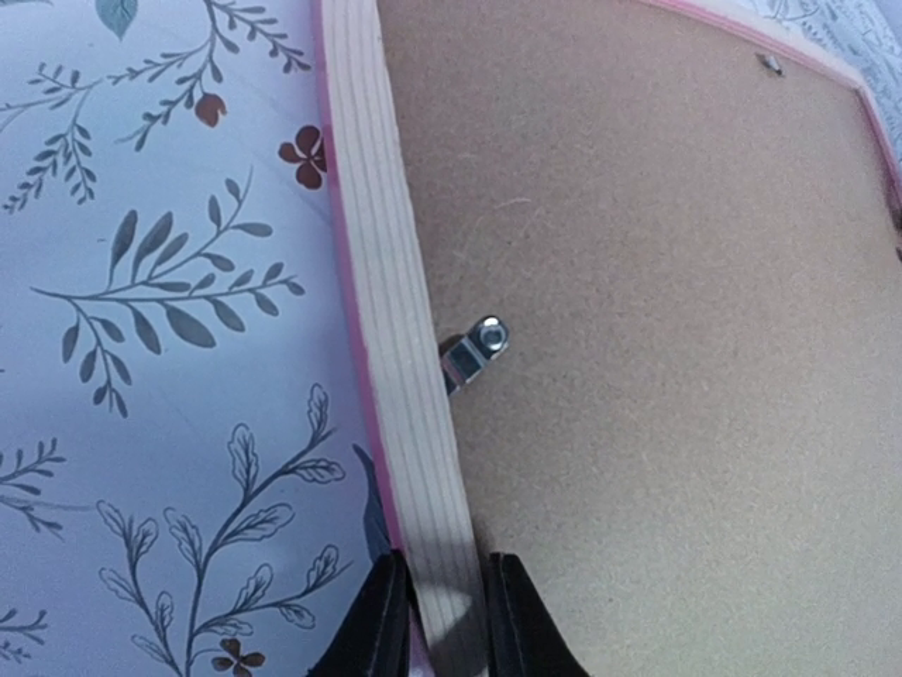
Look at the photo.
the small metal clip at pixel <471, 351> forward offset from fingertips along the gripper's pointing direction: 3.2 cm
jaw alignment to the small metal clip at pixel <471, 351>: Right: 0.5 cm and up: 3.7 cm
